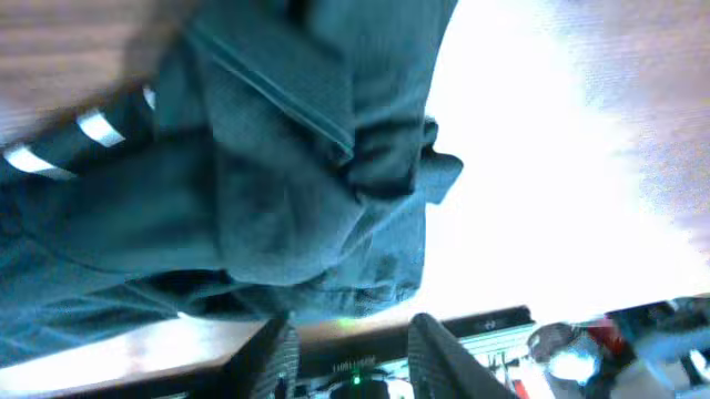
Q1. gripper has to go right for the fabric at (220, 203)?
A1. no

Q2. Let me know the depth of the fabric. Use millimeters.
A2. about 162 mm

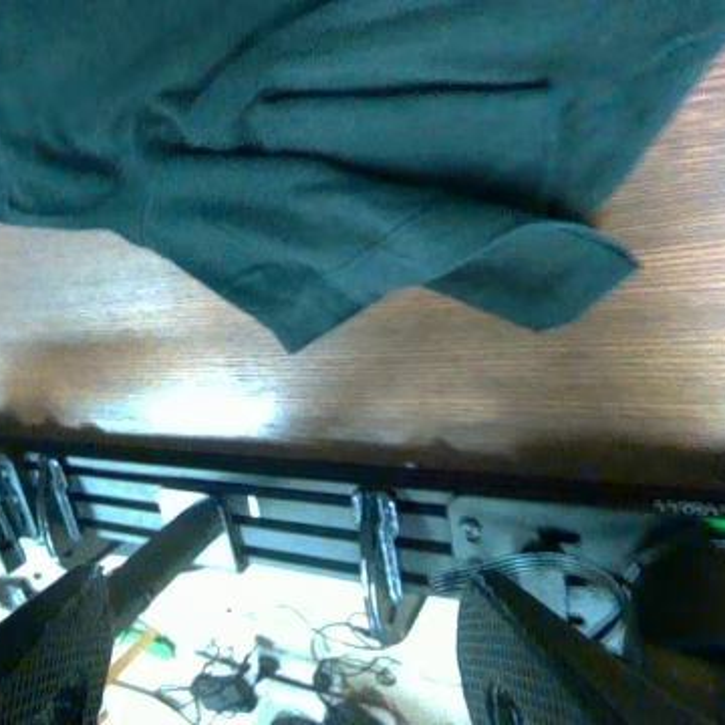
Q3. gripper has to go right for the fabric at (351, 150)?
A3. yes

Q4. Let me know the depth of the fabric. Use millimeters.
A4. about 267 mm

